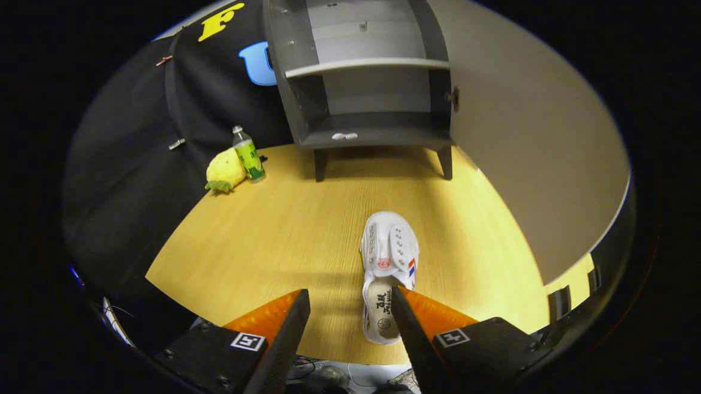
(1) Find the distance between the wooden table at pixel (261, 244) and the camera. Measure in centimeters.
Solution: Maybe 34.7 centimeters.
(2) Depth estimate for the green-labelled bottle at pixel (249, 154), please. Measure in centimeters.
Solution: 49.5 centimeters from the camera.
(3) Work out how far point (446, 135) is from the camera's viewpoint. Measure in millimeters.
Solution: Depth: 373 millimeters.
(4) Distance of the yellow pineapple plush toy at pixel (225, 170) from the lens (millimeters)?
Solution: 512 millimeters.
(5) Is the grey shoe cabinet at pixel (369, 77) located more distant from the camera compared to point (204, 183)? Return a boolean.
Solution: false
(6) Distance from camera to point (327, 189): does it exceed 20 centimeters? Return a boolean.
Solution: true
